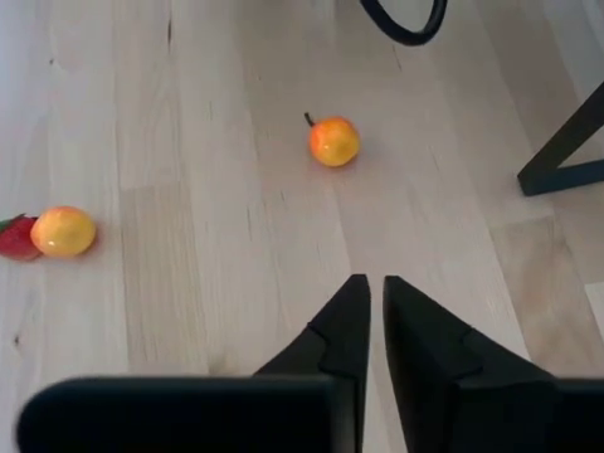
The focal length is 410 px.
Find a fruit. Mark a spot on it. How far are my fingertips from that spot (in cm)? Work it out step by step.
Where the fingertips would meet: at (379, 294), depth ≈ 10.9 cm
Fruit: at (63, 230), depth ≈ 23.7 cm
Ahead = object depth - fingertip depth = 23.7 - 10.9 = 12.8 cm
Right of the fingertips ≈ -17.2 cm
Down from the fingertips ≈ -1.5 cm
Total distance = sqrt(ahead^2 + right^2 + down^2) = sqrt(12.8^2 + (-17.2)^2 + (-1.5)^2) = 21.5 cm
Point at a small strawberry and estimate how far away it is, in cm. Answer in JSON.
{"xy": [5, 232], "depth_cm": 24.4}
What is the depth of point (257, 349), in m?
0.24
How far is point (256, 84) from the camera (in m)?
0.30
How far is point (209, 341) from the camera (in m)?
0.24
